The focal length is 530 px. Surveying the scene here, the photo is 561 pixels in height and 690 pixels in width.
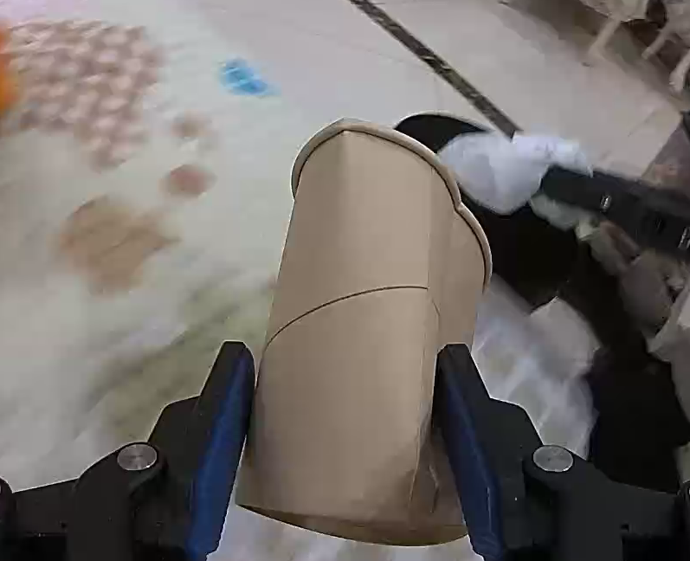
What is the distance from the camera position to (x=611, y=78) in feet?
5.930

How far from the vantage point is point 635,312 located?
1022 millimetres

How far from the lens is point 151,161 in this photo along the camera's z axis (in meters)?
0.234

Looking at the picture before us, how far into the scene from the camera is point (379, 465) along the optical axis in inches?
3.75

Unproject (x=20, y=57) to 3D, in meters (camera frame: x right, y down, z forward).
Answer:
(-0.182, -0.120, 0.239)

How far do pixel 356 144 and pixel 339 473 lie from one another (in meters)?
0.078

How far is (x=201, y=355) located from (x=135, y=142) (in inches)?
4.47

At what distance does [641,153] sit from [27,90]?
1753 millimetres

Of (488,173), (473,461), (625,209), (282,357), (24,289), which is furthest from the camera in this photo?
(488,173)

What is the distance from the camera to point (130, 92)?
9.94 inches

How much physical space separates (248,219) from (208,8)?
1163 mm

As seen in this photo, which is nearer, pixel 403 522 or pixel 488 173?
pixel 403 522

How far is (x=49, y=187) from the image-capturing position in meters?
0.207

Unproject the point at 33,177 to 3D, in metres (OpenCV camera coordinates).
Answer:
(-0.139, -0.043, 0.206)

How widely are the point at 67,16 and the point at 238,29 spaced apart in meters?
0.984

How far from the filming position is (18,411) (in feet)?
0.511

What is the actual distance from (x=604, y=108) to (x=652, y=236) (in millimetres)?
1702

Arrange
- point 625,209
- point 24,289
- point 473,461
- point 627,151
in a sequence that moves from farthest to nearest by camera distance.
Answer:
point 627,151
point 625,209
point 24,289
point 473,461

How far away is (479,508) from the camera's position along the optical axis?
0.078 m

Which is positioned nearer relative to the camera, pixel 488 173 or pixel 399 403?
pixel 399 403

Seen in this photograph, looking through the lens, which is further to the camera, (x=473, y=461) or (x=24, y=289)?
(x=24, y=289)

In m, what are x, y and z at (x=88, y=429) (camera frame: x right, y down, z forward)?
(-0.087, 0.053, 0.163)

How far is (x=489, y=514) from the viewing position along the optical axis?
0.239 ft
